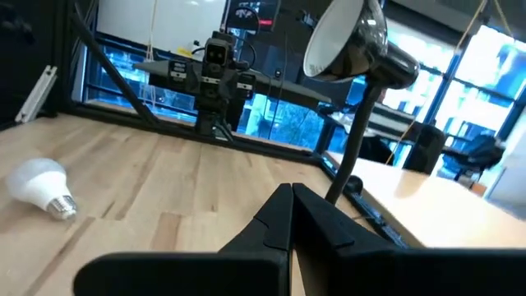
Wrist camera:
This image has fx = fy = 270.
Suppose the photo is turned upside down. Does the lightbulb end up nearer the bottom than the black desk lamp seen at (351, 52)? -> No
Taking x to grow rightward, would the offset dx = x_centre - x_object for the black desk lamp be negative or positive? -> Negative
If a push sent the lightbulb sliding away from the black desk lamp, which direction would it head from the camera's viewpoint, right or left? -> Left
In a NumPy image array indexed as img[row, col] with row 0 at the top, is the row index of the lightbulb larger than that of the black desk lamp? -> Yes
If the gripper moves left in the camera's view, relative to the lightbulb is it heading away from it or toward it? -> Toward it
